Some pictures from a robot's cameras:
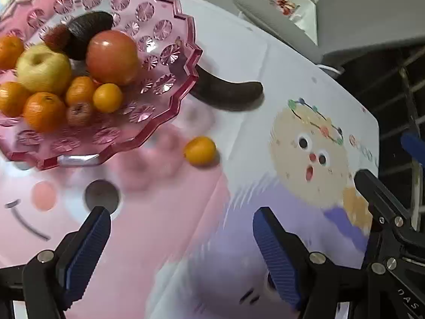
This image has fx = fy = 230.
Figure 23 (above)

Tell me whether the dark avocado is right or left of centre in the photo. left
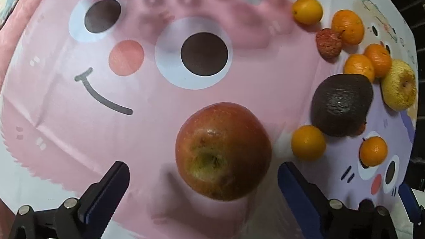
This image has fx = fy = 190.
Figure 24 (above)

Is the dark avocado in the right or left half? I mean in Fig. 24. right
